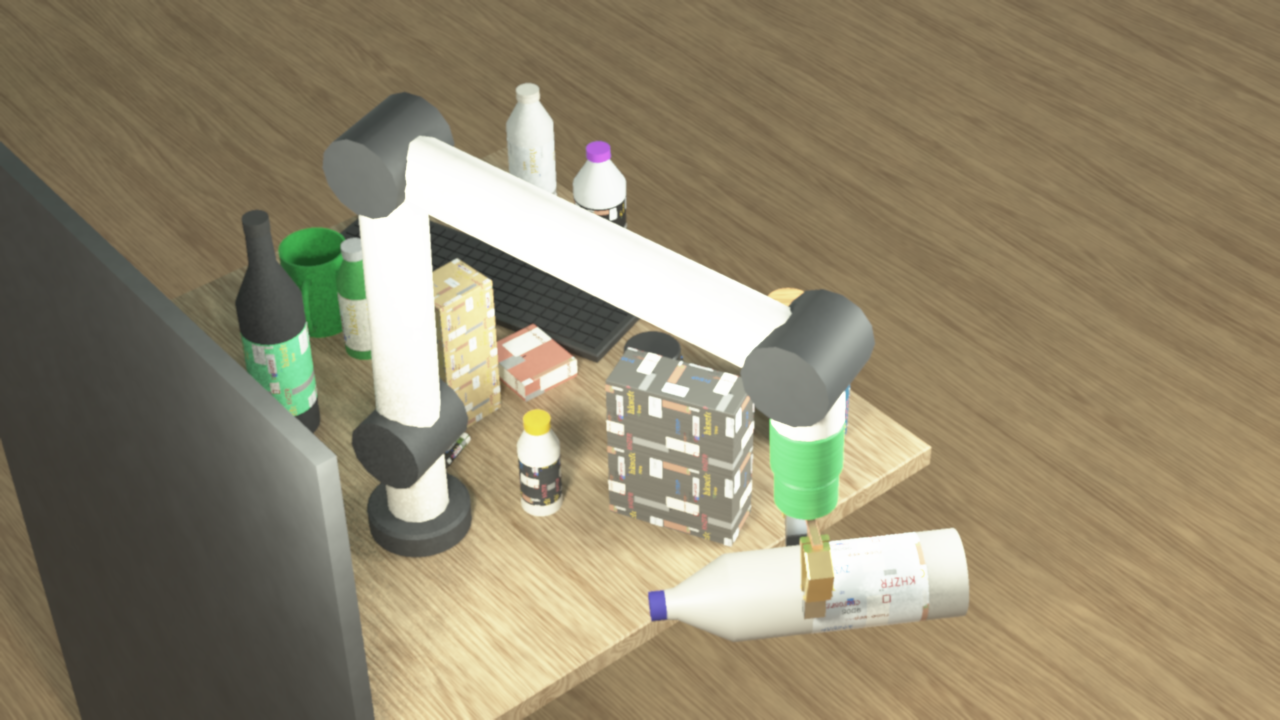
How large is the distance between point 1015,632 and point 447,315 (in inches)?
48.36

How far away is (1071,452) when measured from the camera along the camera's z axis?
3.431m

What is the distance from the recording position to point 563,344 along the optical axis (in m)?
2.528

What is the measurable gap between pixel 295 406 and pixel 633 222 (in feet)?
5.424

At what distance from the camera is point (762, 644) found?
310.8cm

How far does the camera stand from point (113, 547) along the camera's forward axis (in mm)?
2360

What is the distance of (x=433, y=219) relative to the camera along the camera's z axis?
275.5cm

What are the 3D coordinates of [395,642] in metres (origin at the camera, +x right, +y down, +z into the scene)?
(-0.260, 0.300, 2.166)

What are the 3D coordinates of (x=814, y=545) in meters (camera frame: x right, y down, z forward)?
(0.163, 0.174, 1.909)

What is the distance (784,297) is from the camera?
2.388 m

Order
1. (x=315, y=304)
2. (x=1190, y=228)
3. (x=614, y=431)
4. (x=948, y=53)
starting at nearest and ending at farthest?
(x=614, y=431), (x=315, y=304), (x=1190, y=228), (x=948, y=53)

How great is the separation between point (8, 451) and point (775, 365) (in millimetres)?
1198

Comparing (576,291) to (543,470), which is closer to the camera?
(543,470)

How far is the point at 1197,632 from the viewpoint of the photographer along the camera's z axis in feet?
10.219

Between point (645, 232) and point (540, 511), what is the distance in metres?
1.681

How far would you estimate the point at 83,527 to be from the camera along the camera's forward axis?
7.977 ft

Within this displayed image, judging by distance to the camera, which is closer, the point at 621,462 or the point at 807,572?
the point at 807,572
